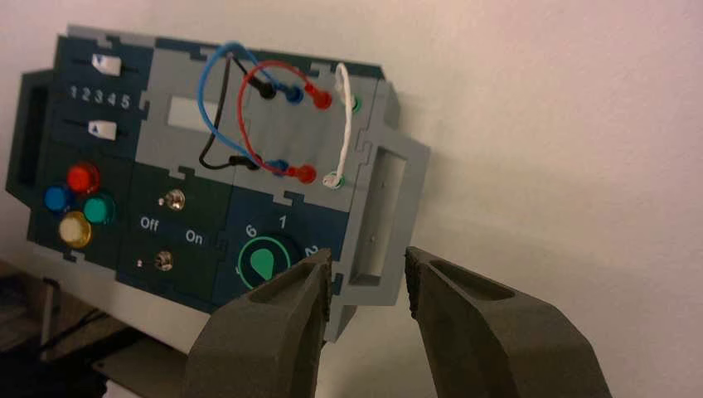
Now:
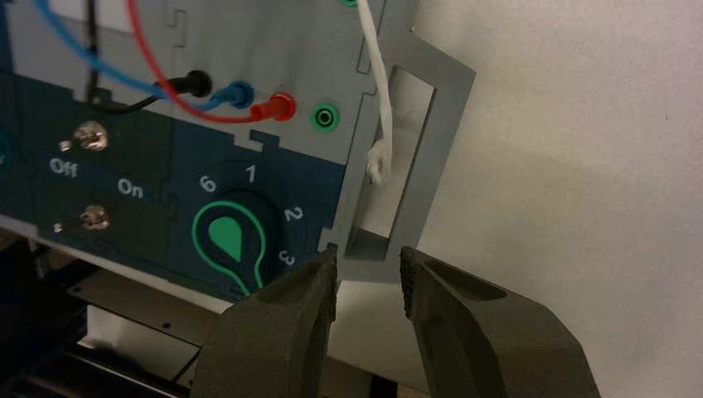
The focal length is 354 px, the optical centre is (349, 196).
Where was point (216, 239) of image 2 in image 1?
[255, 265]
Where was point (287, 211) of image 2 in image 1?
[306, 249]
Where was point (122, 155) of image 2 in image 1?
[192, 213]
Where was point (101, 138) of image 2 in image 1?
[181, 200]
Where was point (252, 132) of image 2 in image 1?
[285, 192]
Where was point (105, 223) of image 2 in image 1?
[169, 266]
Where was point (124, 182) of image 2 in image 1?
[190, 233]
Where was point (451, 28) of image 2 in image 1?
[424, 131]
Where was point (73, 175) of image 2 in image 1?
[155, 229]
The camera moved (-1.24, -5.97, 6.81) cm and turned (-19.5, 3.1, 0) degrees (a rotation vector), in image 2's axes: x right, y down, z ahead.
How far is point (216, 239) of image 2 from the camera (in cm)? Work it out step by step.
In image 1: (255, 265)
Lens distortion: small
With the camera's turn undone = (255, 265) rotated by (19.5, -3.1, 0) degrees = (235, 143)
Parallax in y = 143 − 239 = -96 px
Pixels from centre = 143 − 196 = -53 px
Depth = (focal length × move down − pixels from centre × move ahead) ÷ parallax = (354 × (-5.97) − (-53) × 6.81) ÷ (-96) = (-2113.38 − (-360.93)) ÷ (-96) = -1752.45 ÷ (-96) = 18.3 cm
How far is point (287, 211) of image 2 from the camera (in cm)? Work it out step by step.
In image 1: (306, 249)
Lens distortion: small
With the camera's turn undone = (306, 249) rotated by (19.5, -3.1, 0) degrees = (286, 127)
Parallax in y = 127 − 211 = -84 px
Pixels from centre = 127 − 196 = -69 px
Depth = (focal length × move down − pixels from centre × move ahead) ÷ parallax = (354 × (-5.97) − (-69) × 6.81) ÷ (-84) = (-2113.38 − (-469.89)) ÷ (-84) = -1643.49 ÷ (-84) = 19.6 cm
